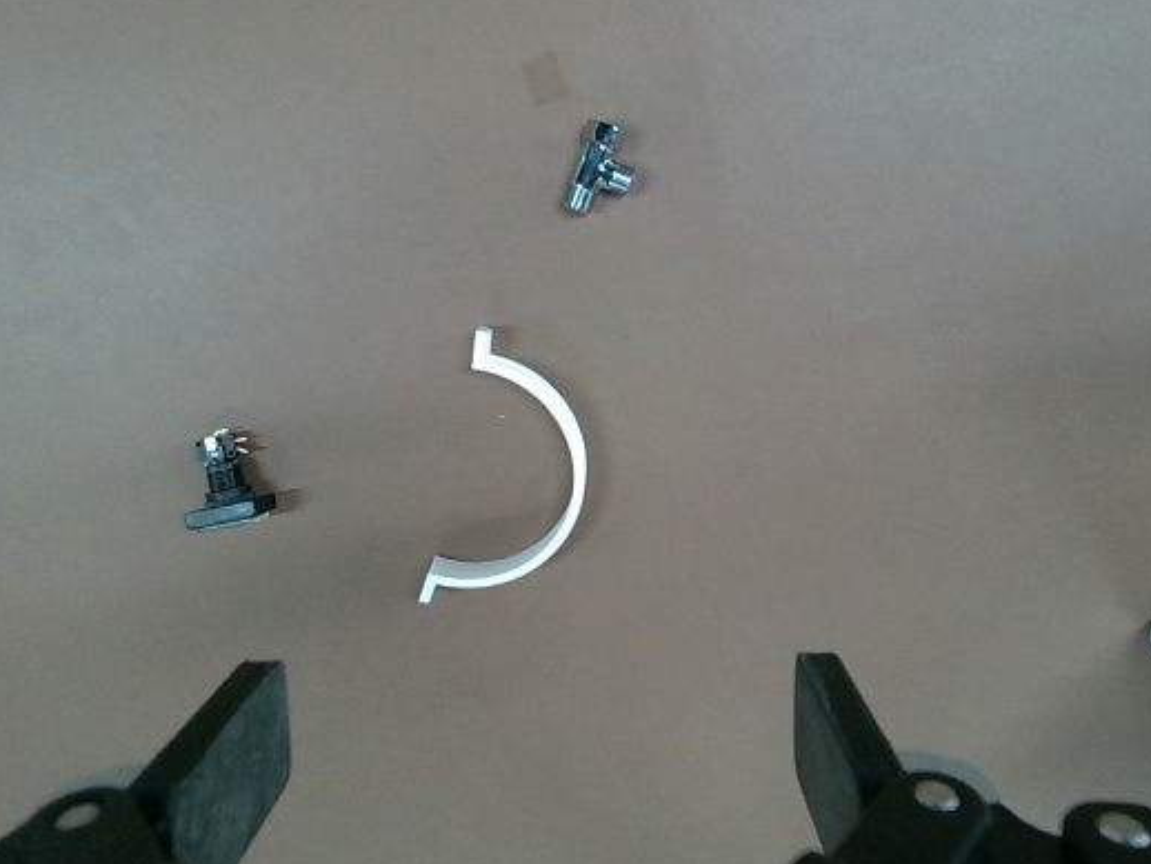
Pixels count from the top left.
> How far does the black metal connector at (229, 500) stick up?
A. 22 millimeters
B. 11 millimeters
A.
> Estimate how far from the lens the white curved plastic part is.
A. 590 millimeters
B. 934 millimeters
A.
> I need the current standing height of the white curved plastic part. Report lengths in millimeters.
15 millimeters
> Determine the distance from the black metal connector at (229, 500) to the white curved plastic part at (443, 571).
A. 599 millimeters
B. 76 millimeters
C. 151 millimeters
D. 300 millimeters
C.
